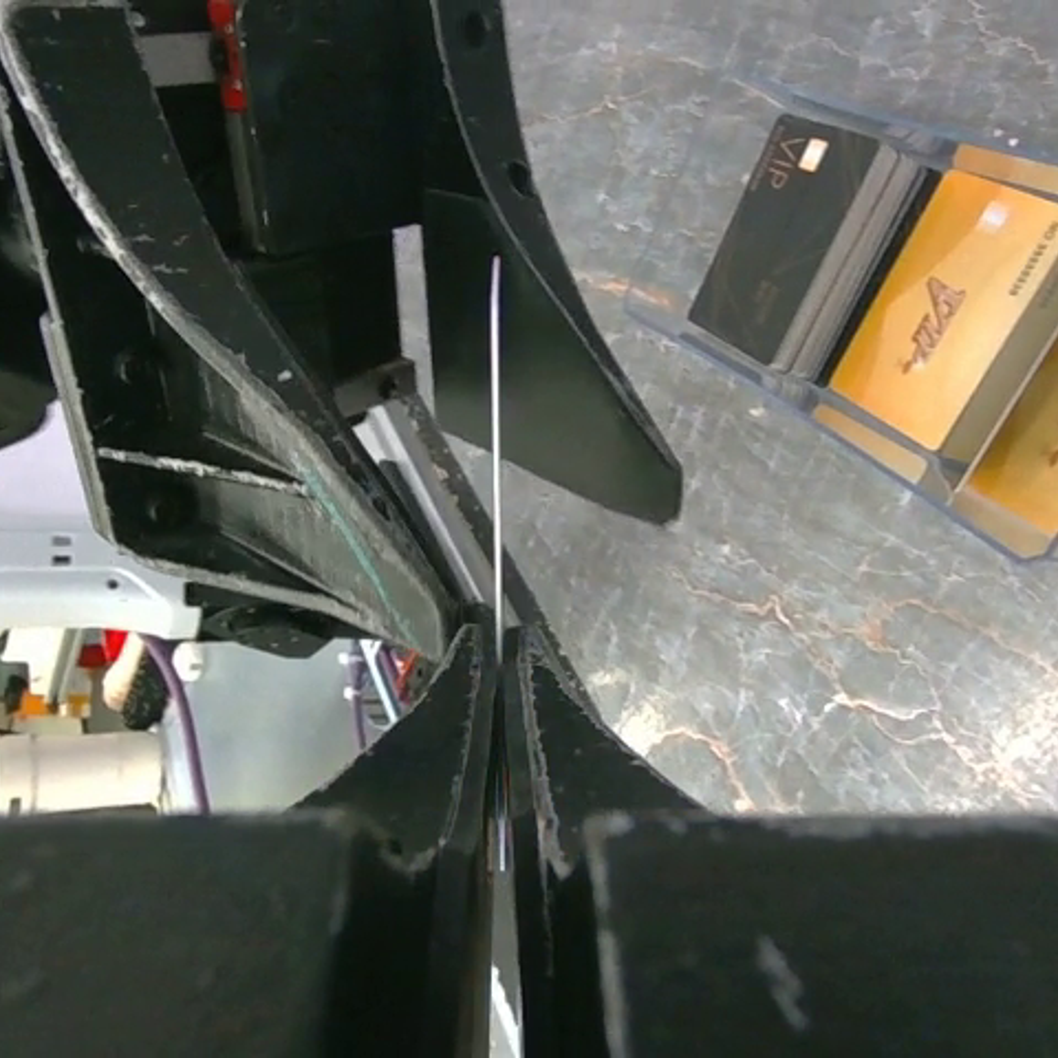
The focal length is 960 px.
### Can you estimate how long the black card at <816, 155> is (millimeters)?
85

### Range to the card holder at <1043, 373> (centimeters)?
28.5

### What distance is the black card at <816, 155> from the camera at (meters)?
0.349

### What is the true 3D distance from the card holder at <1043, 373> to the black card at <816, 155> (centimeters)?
12.1

